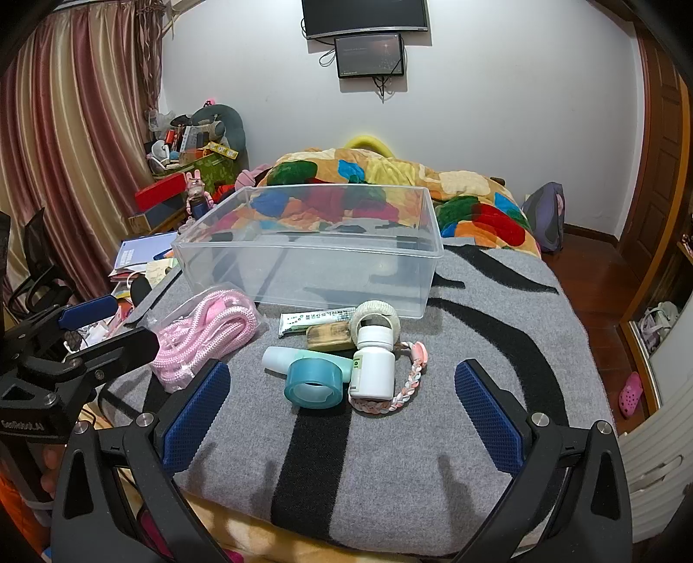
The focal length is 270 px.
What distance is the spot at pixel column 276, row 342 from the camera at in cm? About 22.7cm
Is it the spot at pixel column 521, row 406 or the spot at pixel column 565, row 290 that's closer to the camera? The spot at pixel column 521, row 406
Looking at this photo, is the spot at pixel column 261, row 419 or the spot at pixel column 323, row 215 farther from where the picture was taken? The spot at pixel column 323, row 215
